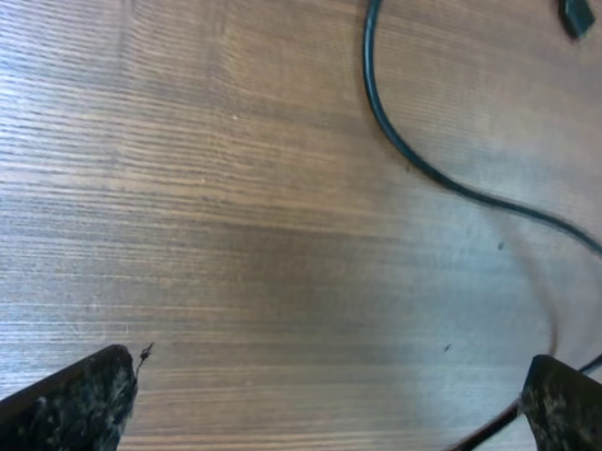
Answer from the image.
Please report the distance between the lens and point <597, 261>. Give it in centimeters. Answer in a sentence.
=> The estimated depth of point <597, 261> from the camera is 26.7 cm.
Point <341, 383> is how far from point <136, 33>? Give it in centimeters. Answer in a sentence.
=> The actual distance between point <136, 33> and point <341, 383> is close to 20.8 cm.
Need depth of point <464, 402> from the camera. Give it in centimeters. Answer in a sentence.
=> Measured from the camera, point <464, 402> is 26.9 cm away.
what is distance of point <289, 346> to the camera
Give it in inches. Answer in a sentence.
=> Looking through the camera, point <289, 346> is about 9.0 in away.
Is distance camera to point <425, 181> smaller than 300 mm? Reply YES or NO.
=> YES
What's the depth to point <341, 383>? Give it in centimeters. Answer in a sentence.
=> The range from the camera to point <341, 383> is 24.2 cm.
